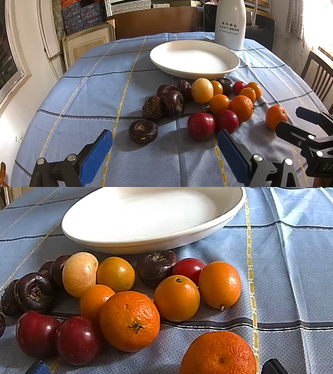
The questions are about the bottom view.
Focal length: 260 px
Quick one: is the larger mandarin at (129, 321) under 2 centimeters wide? (Y/N)
N
Compute the depth of the white oval dish at (152, 211) in camera coordinates. Round it. Answer in a sentence.
The depth of the white oval dish at (152, 211) is 38 centimeters.
When you look at this photo, can you tell me which of the two, the small red fruit at (188, 269) or the larger mandarin at (129, 321), is positioned farther away from the camera that took it? Answer in a sentence.
Looking at the small red fruit at (188, 269) and the larger mandarin at (129, 321), the one further back is the small red fruit.
